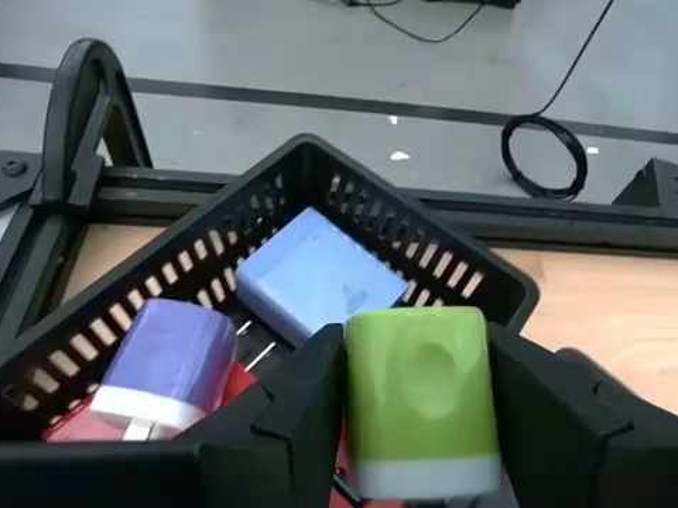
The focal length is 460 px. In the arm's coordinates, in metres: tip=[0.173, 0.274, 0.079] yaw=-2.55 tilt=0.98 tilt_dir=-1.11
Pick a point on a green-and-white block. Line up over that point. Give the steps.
Green-and-white block: at (418, 398)
Spot straight below the gripper: (409, 338)
Error right in the image ≈ -0.003 m
Error up in the image ≈ -0.021 m
Image right, in the arm's axes = (cos(yaw), sin(yaw)) = (cos(-2.55), sin(-2.55)) = (-0.830, -0.558)
Image up, in the arm's axes = (-sin(yaw), cos(yaw)) = (0.558, -0.830)
Move = error right * image right + error up * image up = -0.003 * (-0.830, -0.558) + (-0.021) * (0.558, -0.830) = (-0.009, 0.019) m
Goal = tip + move = (0.173, 0.274) + (-0.009, 0.019) = (0.164, 0.293) m
Distance to move = sqrt((-0.009)^2 + 0.019^2) = 0.021 m
Lined up before moving (within 0.02 m)? 0.021 >= 0.02, so no
